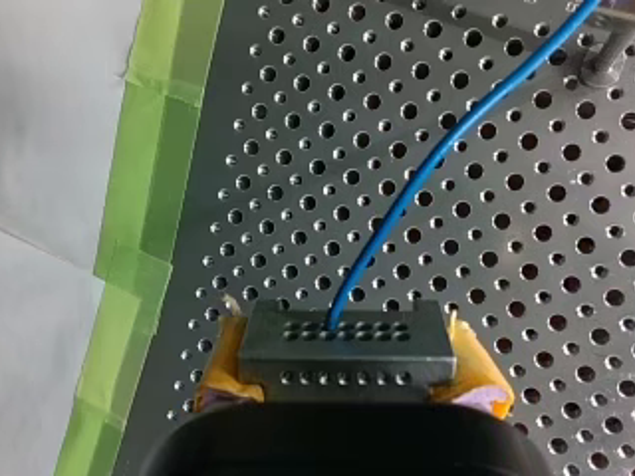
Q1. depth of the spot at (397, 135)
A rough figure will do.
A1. approx. 31cm

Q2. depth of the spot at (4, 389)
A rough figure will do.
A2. approx. 42cm

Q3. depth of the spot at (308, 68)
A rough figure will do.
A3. approx. 32cm

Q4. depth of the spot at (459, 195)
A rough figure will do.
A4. approx. 30cm

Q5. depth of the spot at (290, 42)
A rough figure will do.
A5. approx. 32cm

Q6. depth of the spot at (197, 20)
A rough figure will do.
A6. approx. 34cm

